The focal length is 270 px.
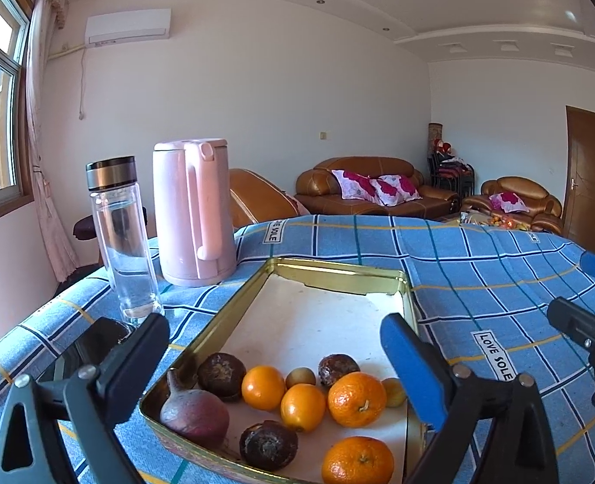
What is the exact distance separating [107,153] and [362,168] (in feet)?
8.779

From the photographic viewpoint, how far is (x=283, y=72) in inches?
94.85

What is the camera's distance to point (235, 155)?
243.0cm

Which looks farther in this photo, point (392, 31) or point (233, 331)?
point (392, 31)

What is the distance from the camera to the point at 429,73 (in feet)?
12.040

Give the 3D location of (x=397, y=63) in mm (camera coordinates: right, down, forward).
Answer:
(1625, -2742, 3225)

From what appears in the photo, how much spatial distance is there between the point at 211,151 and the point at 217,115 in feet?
7.469

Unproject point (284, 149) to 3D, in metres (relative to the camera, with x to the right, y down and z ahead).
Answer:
(-0.122, -0.975, 2.691)

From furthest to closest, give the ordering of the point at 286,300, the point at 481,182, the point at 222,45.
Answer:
the point at 481,182 > the point at 222,45 > the point at 286,300

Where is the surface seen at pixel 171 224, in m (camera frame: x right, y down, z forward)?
(-0.189, -0.027, 0.366)

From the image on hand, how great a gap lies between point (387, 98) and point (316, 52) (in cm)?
131.5

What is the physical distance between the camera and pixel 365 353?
257mm

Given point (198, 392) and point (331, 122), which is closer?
point (198, 392)

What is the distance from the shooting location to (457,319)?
11.85 inches

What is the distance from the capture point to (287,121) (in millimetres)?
2605

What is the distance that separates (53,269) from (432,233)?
93.74 inches

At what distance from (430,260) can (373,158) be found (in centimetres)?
296.7

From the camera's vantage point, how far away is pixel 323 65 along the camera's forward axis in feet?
8.585

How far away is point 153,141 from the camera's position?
1964 millimetres

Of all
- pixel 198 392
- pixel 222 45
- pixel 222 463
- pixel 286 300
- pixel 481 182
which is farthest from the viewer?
pixel 481 182

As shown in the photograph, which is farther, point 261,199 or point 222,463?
point 261,199

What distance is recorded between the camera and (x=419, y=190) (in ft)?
10.730

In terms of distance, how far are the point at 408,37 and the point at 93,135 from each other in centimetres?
428.5
